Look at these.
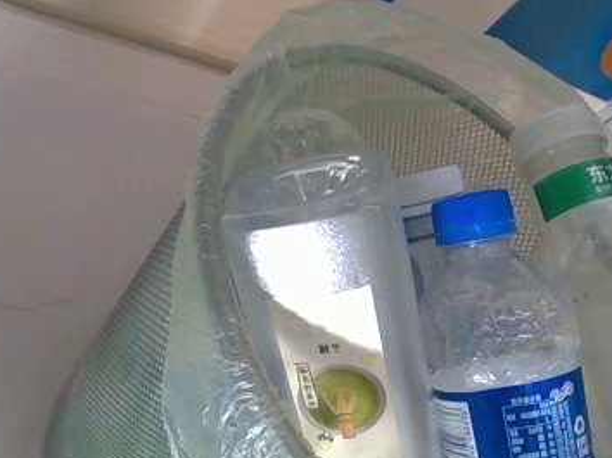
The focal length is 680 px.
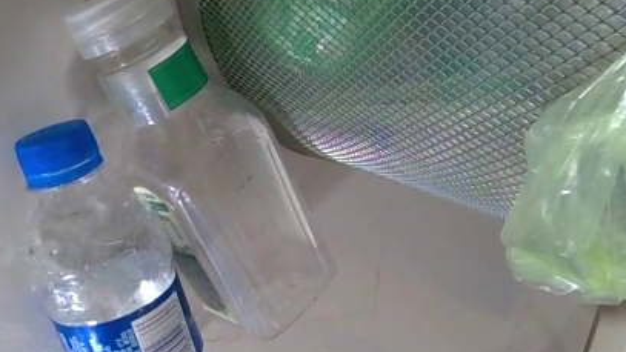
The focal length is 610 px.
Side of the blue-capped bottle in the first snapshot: right.
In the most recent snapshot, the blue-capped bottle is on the left.
